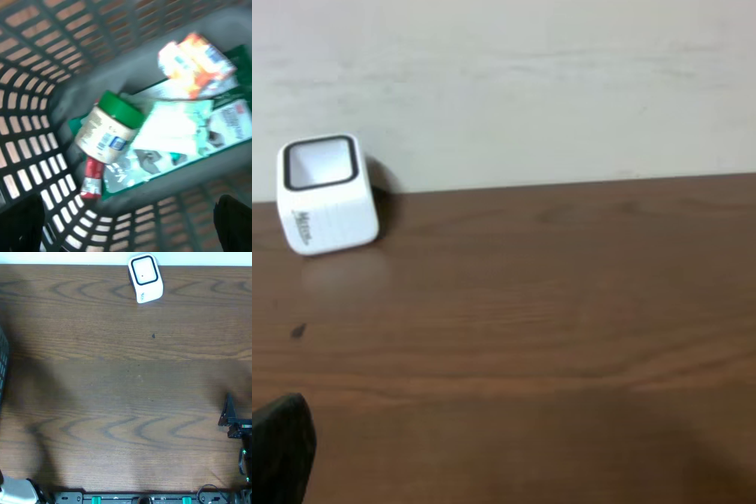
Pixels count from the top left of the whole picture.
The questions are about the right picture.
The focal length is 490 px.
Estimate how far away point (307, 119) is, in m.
0.549
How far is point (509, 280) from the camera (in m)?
0.437
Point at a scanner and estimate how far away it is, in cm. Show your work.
Location: (326, 193)
Edges: (277, 203), (370, 186)
Size in the image = √((370 - 277)² + (203 - 186)²) = 95 px
Real size ≈ 8.6 cm
Depth = focal length × real size / size in the image = 490 × 8.6 / 95 = 44.4 cm
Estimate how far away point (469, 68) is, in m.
0.523
